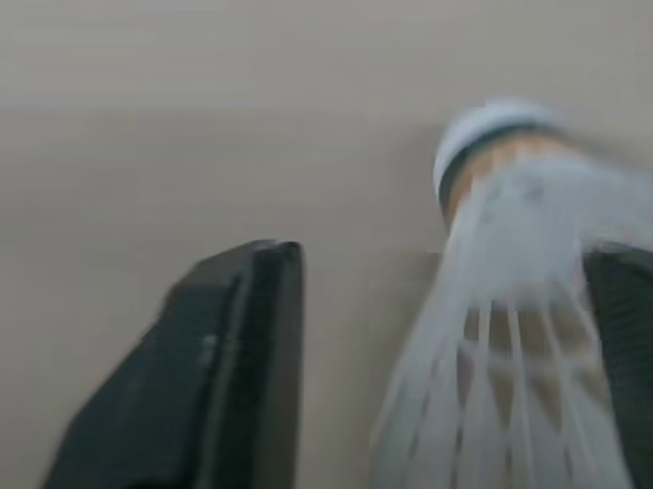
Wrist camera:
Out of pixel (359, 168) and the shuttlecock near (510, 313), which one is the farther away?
pixel (359, 168)
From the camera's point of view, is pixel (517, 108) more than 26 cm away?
Nope.
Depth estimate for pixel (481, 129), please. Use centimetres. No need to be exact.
14
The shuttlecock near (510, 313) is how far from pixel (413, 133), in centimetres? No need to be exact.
5
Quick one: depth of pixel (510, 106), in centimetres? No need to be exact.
14
